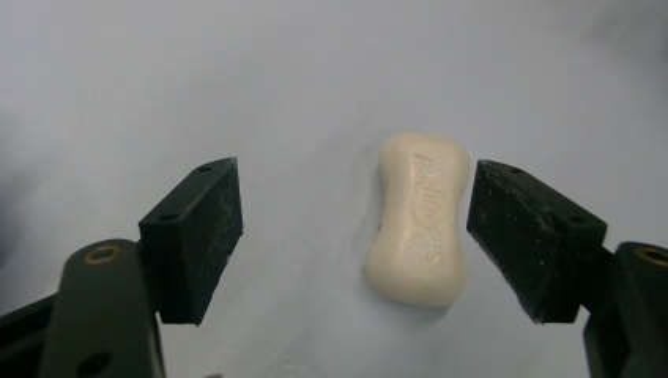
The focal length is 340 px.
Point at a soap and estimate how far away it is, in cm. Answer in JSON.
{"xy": [418, 221], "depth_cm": 16.8}
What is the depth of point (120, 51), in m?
0.229
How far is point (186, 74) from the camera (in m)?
0.225
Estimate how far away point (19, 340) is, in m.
0.061
